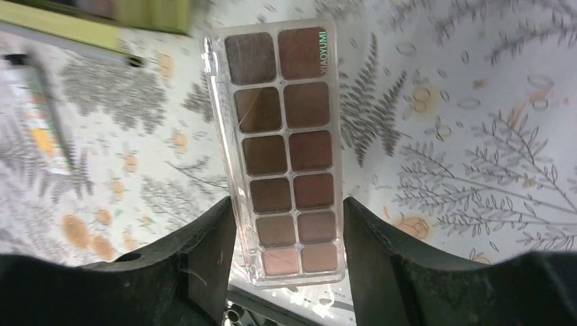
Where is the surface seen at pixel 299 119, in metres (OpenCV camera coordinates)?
(0.004, -0.020, 0.125)

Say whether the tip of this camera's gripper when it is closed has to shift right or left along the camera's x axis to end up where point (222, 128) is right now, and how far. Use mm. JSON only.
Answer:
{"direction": "left", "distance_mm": 28}

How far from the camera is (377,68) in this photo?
170 mm

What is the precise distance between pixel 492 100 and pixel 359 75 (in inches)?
2.83

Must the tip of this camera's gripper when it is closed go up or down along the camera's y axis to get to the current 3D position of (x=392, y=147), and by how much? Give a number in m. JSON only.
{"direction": "up", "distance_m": 0.030}

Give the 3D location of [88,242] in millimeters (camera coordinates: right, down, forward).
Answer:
(-219, 83, 314)

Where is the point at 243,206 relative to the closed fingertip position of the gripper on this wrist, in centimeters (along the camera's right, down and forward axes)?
(-2.2, 0.1, -0.9)

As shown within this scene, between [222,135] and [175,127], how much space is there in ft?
0.407

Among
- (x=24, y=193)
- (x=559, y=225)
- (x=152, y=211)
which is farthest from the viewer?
(x=24, y=193)

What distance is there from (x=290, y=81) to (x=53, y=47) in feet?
0.865

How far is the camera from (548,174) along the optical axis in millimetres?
154

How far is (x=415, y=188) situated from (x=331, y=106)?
0.299 feet

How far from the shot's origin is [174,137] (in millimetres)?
236

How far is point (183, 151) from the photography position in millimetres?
236

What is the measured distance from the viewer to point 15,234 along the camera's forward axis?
1.196 feet

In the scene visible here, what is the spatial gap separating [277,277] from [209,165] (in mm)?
112

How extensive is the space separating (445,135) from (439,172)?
2.2 centimetres

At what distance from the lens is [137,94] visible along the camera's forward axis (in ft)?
0.781

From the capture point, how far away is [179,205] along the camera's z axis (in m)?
0.253

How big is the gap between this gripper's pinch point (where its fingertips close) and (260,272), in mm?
40

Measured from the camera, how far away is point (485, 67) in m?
0.152

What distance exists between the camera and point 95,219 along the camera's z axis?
0.984ft

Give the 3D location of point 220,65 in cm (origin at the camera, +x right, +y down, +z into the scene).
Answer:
(-2.8, -4.0, 11.5)

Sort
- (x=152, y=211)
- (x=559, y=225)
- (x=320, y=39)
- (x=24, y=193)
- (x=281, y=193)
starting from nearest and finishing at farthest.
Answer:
(x=320, y=39) → (x=281, y=193) → (x=559, y=225) → (x=152, y=211) → (x=24, y=193)

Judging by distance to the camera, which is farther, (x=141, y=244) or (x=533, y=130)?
(x=141, y=244)

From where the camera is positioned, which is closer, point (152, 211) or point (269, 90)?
point (269, 90)

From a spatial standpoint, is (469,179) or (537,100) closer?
(537,100)
